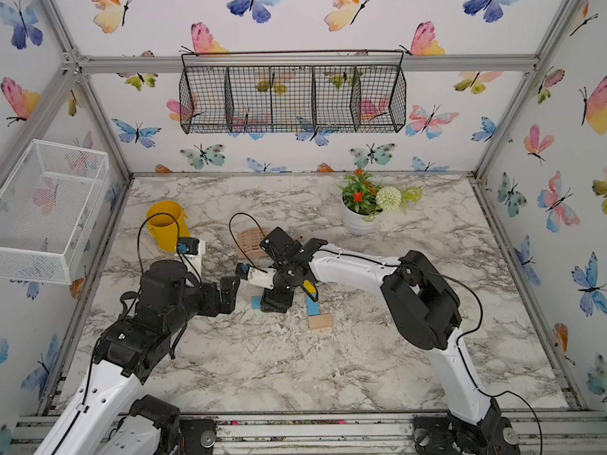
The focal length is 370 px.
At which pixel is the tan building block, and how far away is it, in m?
(319, 320), 0.908 m
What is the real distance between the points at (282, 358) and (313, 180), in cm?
57.8
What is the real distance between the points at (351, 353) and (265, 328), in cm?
21.1
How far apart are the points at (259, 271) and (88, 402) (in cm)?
44.0
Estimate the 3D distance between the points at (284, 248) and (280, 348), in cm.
26.1
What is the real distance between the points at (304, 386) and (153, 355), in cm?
42.4
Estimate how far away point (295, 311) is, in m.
0.936
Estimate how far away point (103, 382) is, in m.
0.483
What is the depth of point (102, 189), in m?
0.773
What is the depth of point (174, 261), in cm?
60.4
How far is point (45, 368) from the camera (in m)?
0.870
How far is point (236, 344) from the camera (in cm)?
88.4
